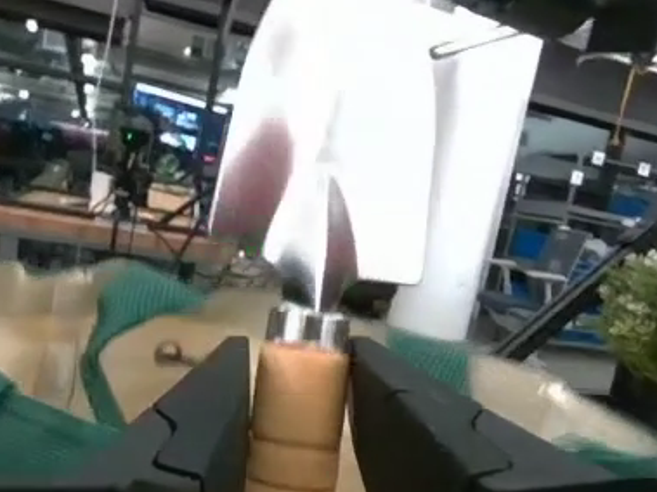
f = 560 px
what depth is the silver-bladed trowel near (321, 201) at around 0.104 m
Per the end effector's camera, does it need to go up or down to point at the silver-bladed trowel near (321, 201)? up
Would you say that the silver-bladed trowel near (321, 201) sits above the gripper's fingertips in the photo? yes
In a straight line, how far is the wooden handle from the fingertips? around 0.013 m
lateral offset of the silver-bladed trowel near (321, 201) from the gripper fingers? right 0.003 m
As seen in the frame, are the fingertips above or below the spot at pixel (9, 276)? below
